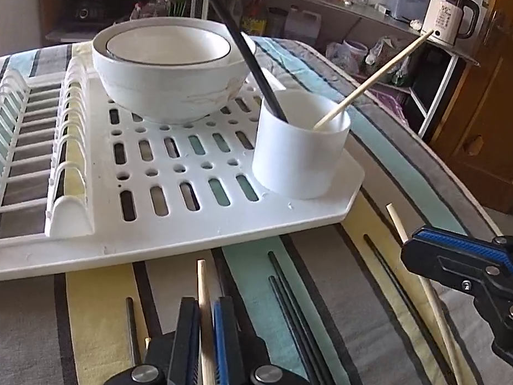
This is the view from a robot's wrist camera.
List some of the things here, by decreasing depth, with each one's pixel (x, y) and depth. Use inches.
1. plastic container: [277, 16], 52.1 in
2. plastic container: [358, 51], 51.5 in
3. plastic container: [302, 26], 51.2 in
4. white bowl: [130, 58], 11.4 in
5. white cup: [293, 159], 9.0 in

